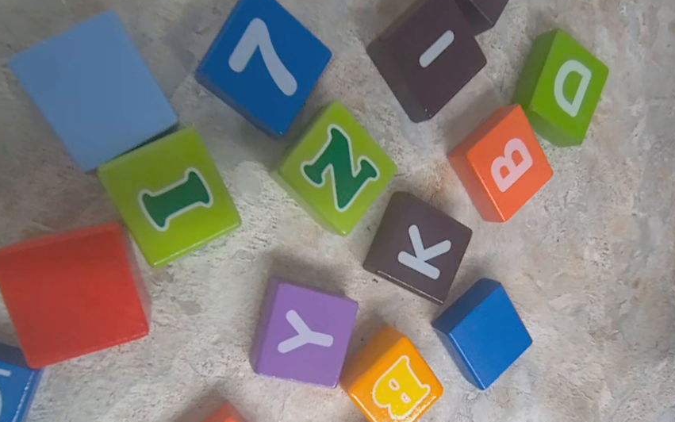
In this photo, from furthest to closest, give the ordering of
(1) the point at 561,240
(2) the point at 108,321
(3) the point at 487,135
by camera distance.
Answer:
(1) the point at 561,240, (3) the point at 487,135, (2) the point at 108,321

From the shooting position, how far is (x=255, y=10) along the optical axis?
0.548 feet

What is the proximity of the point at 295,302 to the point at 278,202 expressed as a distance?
0.03 metres

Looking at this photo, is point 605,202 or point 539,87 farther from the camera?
point 605,202

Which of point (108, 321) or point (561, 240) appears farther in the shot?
point (561, 240)

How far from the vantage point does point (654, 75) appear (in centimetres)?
22.9

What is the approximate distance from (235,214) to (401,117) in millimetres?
70

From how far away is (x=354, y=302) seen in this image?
0.588 ft

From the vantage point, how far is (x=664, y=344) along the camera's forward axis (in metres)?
0.24

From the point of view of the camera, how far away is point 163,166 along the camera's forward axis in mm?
157

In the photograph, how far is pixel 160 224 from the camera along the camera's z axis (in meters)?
0.16

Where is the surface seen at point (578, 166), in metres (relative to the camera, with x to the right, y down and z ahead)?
(0.104, -0.017, 0.220)

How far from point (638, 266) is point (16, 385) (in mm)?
243

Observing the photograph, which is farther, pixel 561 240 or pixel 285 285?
pixel 561 240

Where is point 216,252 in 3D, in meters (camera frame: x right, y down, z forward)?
(-0.038, 0.014, 0.180)

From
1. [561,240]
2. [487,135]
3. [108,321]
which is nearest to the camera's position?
[108,321]

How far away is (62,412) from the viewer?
170mm

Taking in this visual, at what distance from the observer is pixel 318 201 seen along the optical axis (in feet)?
0.56

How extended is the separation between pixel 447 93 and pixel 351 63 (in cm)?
3.4

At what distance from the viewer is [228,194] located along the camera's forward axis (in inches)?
6.43

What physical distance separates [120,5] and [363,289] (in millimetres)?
109

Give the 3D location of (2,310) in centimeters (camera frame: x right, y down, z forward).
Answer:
(-9.4, 2.8, 16.5)

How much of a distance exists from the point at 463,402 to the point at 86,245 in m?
0.15
